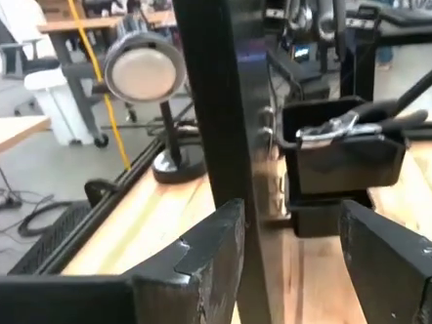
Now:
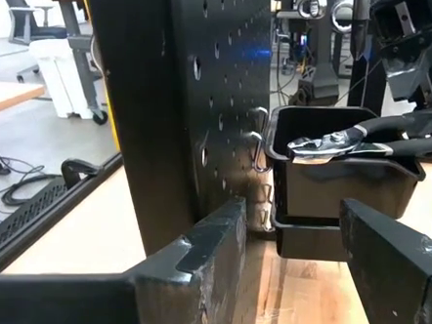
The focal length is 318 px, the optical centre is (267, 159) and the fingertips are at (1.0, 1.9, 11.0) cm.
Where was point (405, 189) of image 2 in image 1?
[395, 158]
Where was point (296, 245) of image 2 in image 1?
[311, 225]
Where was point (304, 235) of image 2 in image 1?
[317, 215]
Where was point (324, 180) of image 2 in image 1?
[328, 160]
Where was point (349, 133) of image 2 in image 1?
[344, 117]
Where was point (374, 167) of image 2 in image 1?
[368, 144]
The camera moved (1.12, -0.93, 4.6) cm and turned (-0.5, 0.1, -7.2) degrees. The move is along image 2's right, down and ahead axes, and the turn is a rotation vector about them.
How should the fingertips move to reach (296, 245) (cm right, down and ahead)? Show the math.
Same point in image 1: (311, 225)
Lens distortion: small
Without the rotation = (311, 225) rotated by (0.5, -0.1, 7.2) degrees = (302, 227)
Disparity in y = 227 - 245 = -18 px
Pixels from centre = 227 - 159 = 68 px
Depth = (focal length * move down - pixels from centre * move ahead) / disparity = (318 * (-0.93) - 68 * 4.6) / (-18) = (-295.74 - 312.8) / (-18) = -608.54 / (-18) = 33.8 cm
Right of the camera = (x - centre x) * depth / focal length = (296 - 267) * 33.8 / 318 = 3.1 cm
Down from the camera = (y - centre y) * depth / focal length = (245 - 159) * 33.8 / 318 = 9.1 cm
From the fingertips = (right, down, depth) - fingertips = (3.1, 9.1, 33.8) - (1.0, 1.9, 11.0) = (2.1, 7.2, 22.8) cm
Between the fingers? no
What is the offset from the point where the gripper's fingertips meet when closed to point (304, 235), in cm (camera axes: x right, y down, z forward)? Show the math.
Same point in image 1: (317, 215)
Lens distortion: small
Without the rotation = (317, 215) rotated by (0.5, -0.1, 7.2) degrees = (309, 218)
Disparity in y = 218 - 235 = -17 px
Pixels from centre = 218 - 159 = 59 px
Depth = (focal length * move down - pixels from centre * move ahead) / disparity = (318 * (-0.93) - 59 * 4.6) / (-17) = (-295.74 - 271.4) / (-17) = -567.14 / (-17) = 33.4 cm
Right of the camera = (x - centre x) * depth / focal length = (304 - 267) * 33.4 / 318 = 3.9 cm
Down from the camera = (y - centre y) * depth / focal length = (235 - 159) * 33.4 / 318 = 8.0 cm
From the fingertips = (right, down, depth) - fingertips = (3.9, 8.0, 33.4) - (1.0, 1.9, 11.0) = (2.9, 6.1, 22.4) cm
Between the fingers? no
